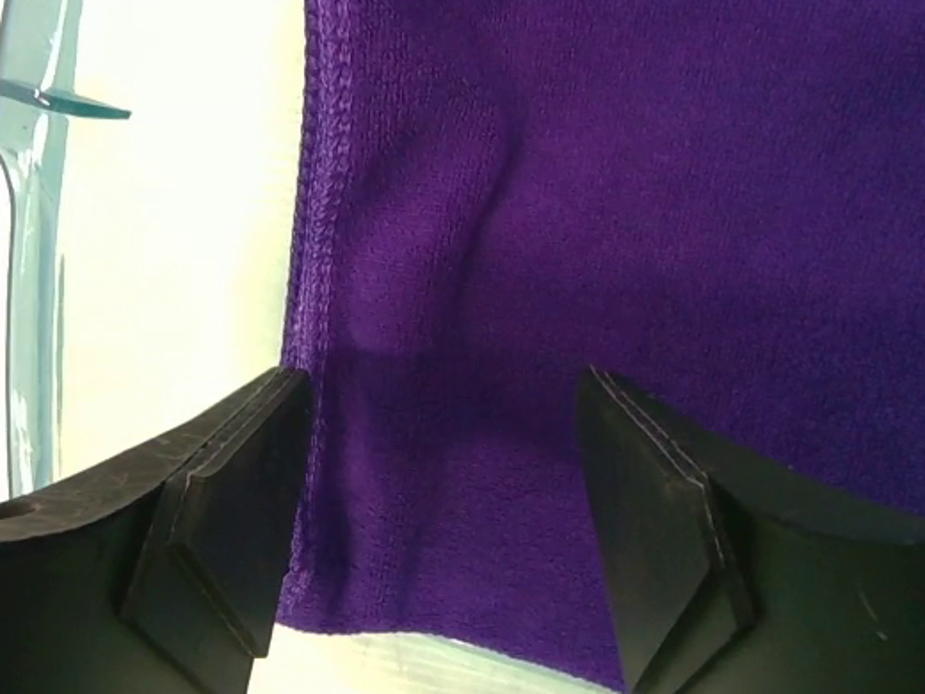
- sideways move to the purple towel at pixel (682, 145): right: 5.3 centimetres
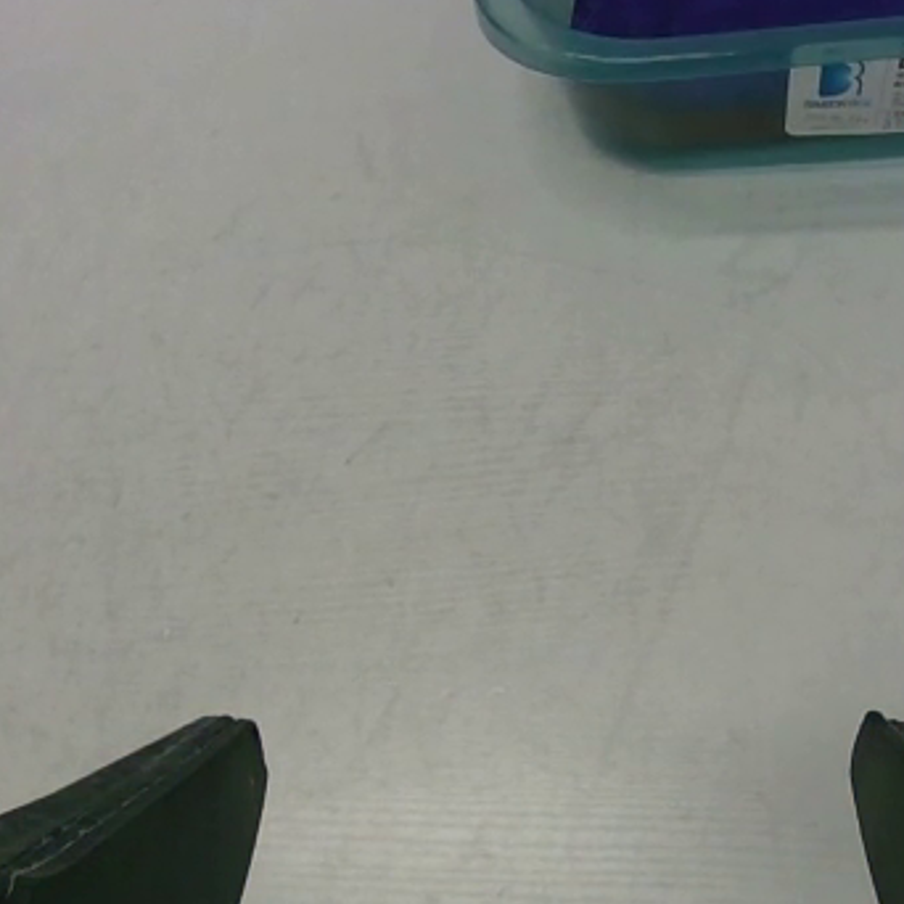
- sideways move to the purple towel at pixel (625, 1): right: 3.2 centimetres
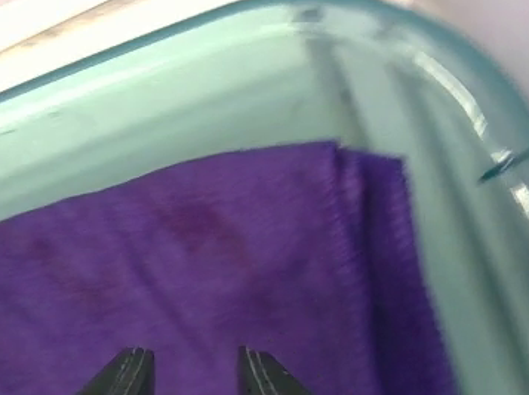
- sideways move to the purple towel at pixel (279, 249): right: 3.3 centimetres
